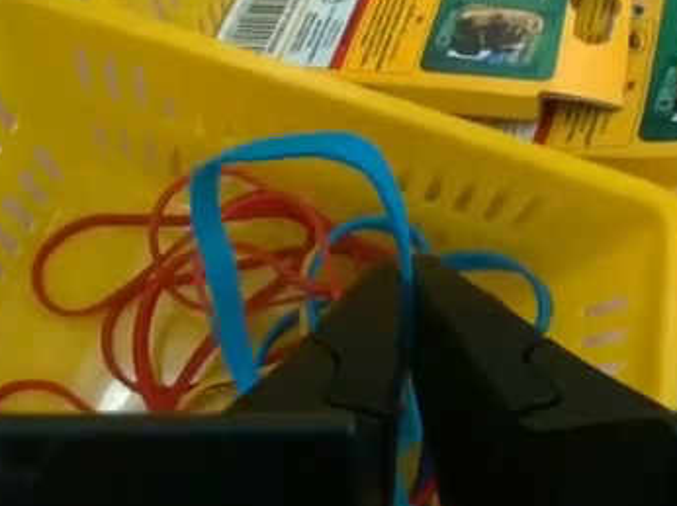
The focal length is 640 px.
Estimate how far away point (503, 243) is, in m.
0.15
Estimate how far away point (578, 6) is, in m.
0.17
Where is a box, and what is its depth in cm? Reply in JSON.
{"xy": [466, 14], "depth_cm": 17.6}
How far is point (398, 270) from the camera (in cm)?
9.9
